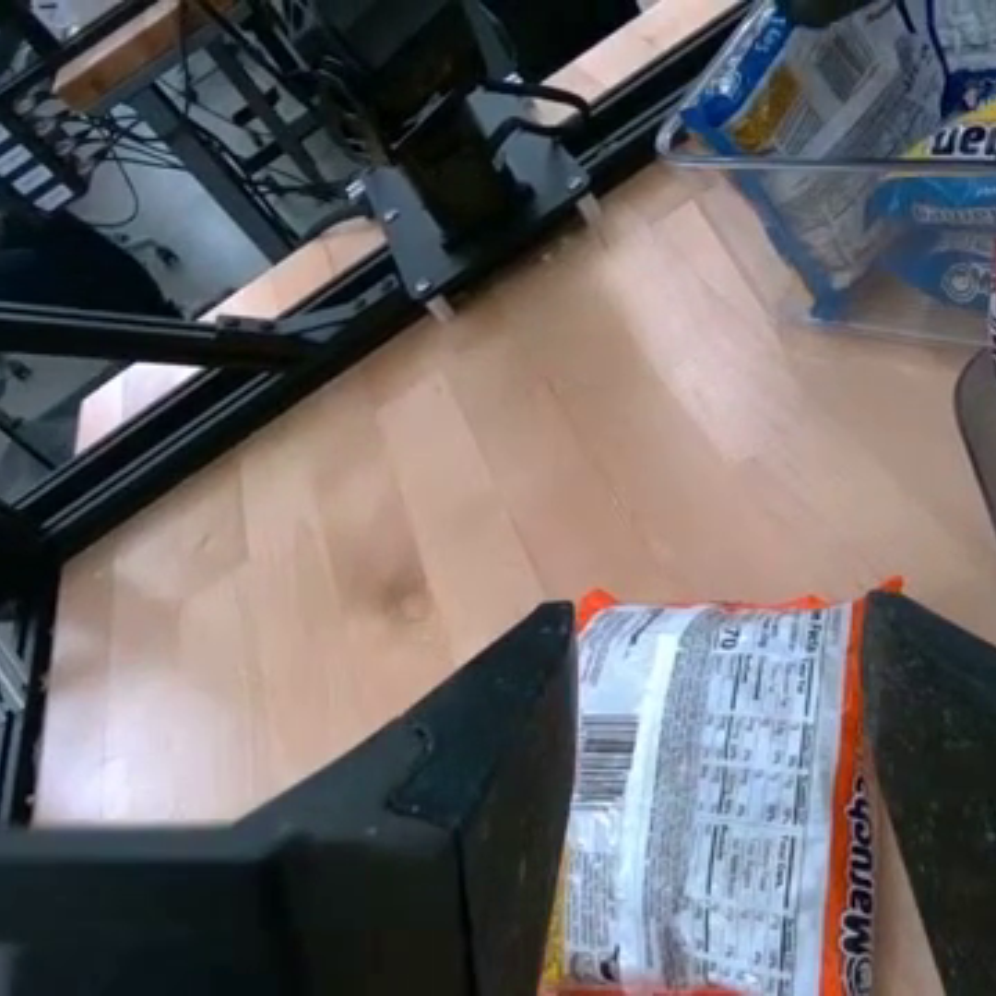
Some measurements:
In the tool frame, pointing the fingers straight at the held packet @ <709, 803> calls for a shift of 1 centimeter right and 12 centimeters down.
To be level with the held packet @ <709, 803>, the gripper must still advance 12 centimeters.
